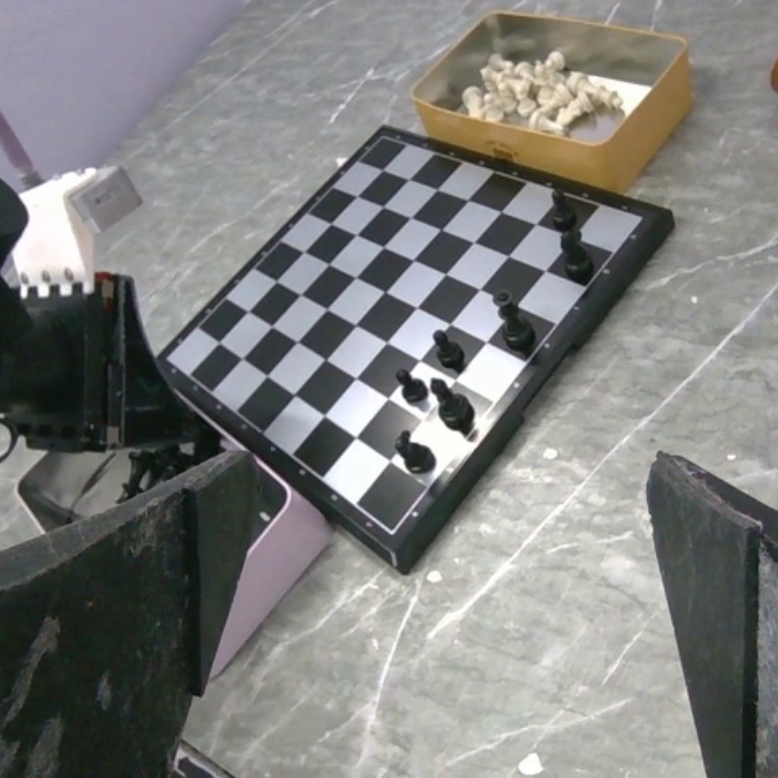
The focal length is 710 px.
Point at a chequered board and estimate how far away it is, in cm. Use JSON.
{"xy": [423, 234], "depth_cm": 51.2}
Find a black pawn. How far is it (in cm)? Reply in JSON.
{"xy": [420, 461], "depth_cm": 39.9}
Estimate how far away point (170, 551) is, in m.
0.109
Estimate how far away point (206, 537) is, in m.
0.123
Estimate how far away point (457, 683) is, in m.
0.351
